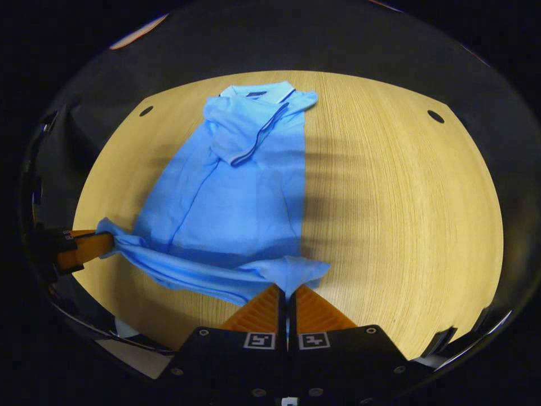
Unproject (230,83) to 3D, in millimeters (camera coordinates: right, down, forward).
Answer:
(-118, -376, 387)

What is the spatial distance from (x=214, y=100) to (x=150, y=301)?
1.452 ft

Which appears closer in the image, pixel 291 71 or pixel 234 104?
pixel 234 104

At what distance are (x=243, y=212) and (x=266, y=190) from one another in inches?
1.67

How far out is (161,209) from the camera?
0.229m

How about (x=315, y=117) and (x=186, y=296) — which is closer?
(x=186, y=296)

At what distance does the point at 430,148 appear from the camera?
23.0cm

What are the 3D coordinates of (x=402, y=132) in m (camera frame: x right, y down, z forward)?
(0.247, -0.157, 0.251)

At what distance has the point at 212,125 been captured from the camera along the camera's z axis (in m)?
0.293

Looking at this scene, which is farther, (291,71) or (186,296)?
(291,71)

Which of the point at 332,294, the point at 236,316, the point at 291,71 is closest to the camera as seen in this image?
the point at 236,316

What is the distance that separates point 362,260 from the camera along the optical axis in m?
0.180

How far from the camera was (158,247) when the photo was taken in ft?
0.674

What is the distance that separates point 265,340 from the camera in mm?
62

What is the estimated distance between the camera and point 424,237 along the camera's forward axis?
17.5 cm

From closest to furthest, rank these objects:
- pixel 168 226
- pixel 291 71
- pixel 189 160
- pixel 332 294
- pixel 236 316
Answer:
pixel 236 316
pixel 332 294
pixel 168 226
pixel 189 160
pixel 291 71

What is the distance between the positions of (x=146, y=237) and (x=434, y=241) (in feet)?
1.355

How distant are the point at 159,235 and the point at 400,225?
0.326 m

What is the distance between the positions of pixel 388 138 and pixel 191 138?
35.5cm

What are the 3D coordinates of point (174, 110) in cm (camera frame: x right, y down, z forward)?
(-25.5, -27.1, 36.3)

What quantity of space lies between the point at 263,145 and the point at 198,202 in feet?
0.440

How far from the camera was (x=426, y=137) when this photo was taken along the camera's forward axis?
0.792 ft

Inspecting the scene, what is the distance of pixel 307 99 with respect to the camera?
10.73 inches
